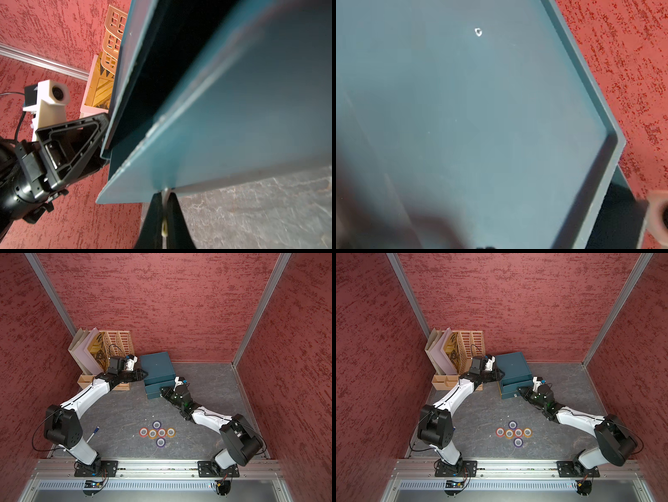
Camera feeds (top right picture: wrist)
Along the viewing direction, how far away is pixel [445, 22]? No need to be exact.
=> 13cm.
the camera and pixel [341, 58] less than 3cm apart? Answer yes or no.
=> No.
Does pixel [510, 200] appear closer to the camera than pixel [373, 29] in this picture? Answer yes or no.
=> No.
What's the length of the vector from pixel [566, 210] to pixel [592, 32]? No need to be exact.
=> 66cm.
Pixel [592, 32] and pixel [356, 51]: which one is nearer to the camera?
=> Pixel [356, 51].
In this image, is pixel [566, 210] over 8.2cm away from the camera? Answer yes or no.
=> Yes.
